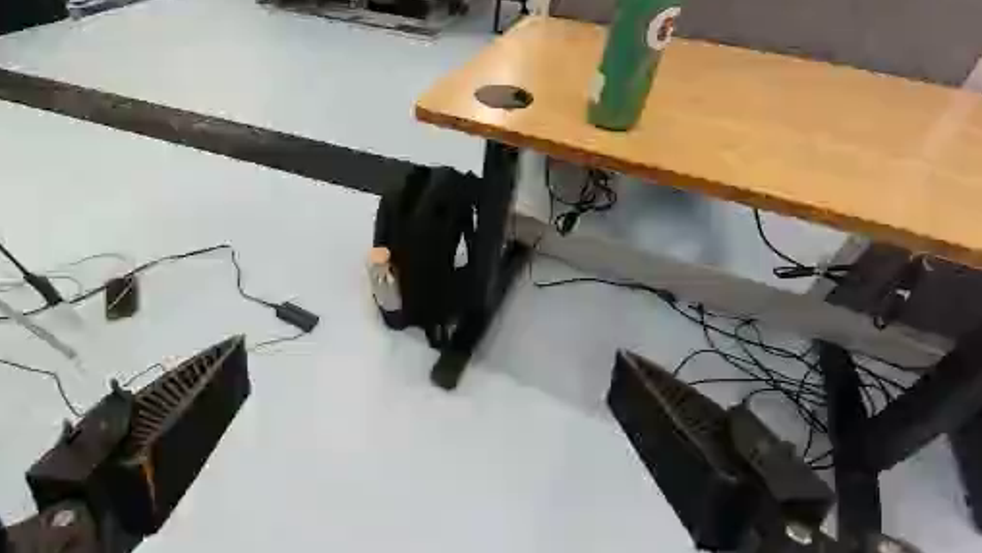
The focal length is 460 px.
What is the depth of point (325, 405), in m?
1.068
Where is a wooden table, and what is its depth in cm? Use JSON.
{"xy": [836, 126], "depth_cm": 68.6}
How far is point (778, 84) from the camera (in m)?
0.803
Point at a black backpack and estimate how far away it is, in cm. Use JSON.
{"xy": [422, 248], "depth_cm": 107.1}
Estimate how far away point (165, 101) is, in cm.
222.9
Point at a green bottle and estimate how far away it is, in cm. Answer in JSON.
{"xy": [636, 41], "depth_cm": 55.7}
